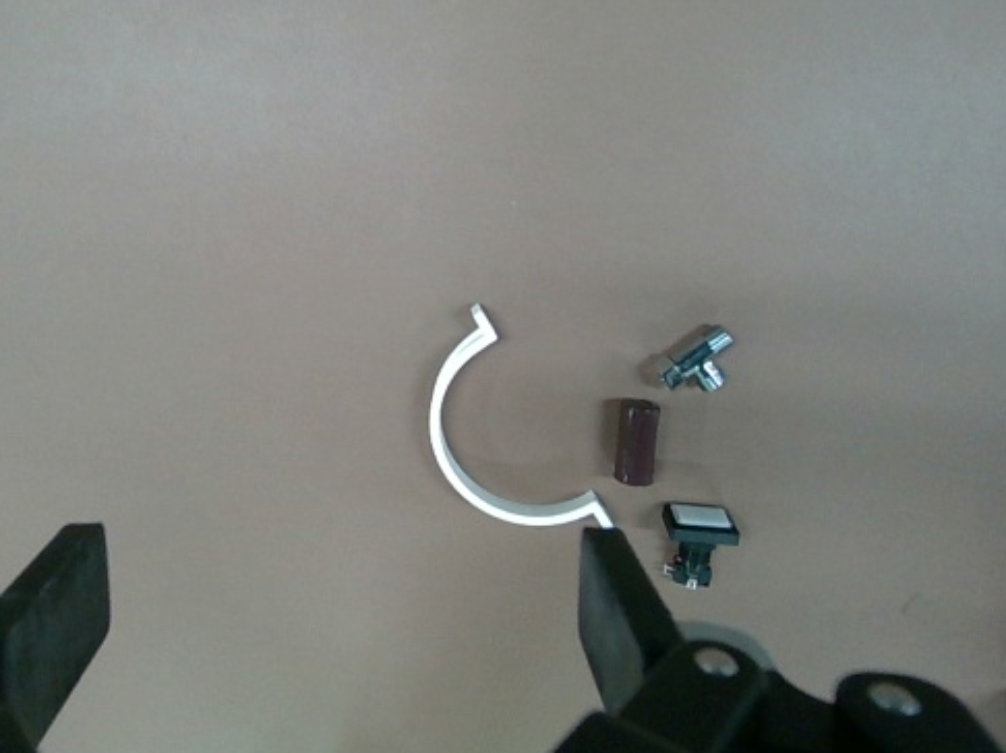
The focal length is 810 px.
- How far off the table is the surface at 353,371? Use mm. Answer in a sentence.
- It's 0 mm up.
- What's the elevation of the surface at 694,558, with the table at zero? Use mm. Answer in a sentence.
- It's 18 mm up.
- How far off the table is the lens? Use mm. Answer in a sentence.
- The camera is at 621 mm.
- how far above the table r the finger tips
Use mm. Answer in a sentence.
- The tips are 468 mm up.
